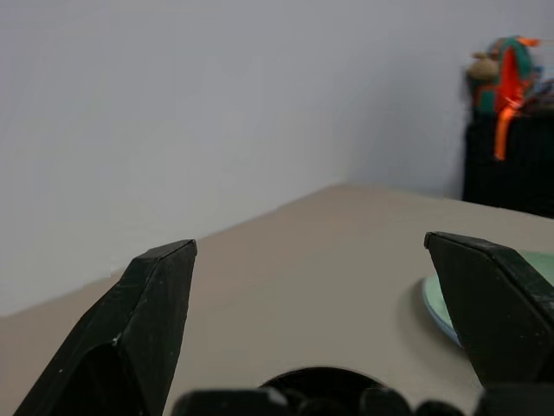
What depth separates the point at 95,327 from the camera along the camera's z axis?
6.0cm

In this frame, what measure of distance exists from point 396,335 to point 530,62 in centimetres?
96.5

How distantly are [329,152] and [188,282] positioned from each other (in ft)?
2.57

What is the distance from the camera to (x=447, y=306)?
0.307 feet

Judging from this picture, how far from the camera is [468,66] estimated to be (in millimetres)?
1043

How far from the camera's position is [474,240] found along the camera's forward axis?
0.09 meters

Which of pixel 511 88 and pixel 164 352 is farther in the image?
pixel 511 88

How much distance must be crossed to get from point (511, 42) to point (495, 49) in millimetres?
42

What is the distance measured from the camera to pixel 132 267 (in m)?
0.07

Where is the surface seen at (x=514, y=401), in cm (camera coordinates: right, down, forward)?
(3.2, 2.7, 4.6)

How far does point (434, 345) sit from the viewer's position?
0.34m

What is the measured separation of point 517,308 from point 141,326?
0.07 m

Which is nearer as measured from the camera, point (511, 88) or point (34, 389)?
point (34, 389)

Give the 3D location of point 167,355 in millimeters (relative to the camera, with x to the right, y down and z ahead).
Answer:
(-25, 33, 76)

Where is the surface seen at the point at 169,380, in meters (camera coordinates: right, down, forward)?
(-0.025, 0.039, 0.077)

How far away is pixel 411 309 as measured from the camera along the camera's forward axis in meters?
0.40

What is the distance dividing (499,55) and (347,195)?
2.086ft

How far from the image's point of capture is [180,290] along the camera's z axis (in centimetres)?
8.8

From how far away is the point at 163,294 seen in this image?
0.07 meters

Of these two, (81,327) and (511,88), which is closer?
(81,327)
